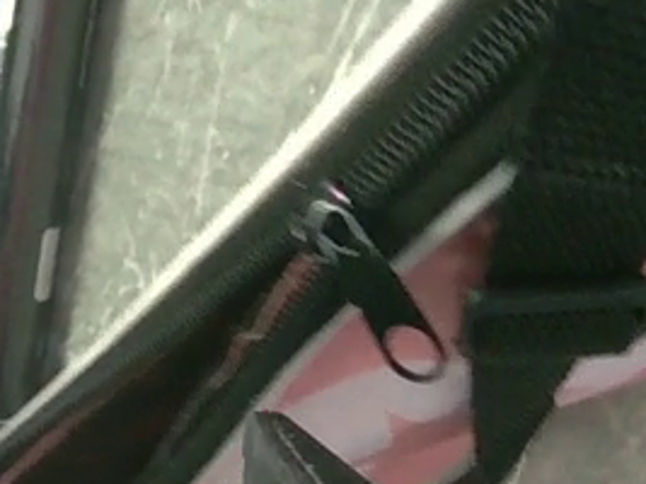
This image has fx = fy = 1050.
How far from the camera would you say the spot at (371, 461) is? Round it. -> 0.20 m
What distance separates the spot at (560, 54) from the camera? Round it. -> 0.12 m
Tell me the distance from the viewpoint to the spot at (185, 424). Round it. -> 0.19 m
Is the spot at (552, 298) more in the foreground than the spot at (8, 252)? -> Yes
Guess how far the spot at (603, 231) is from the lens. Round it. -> 0.14 m
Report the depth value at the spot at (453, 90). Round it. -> 0.13 m
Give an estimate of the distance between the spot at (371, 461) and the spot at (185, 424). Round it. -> 0.04 m
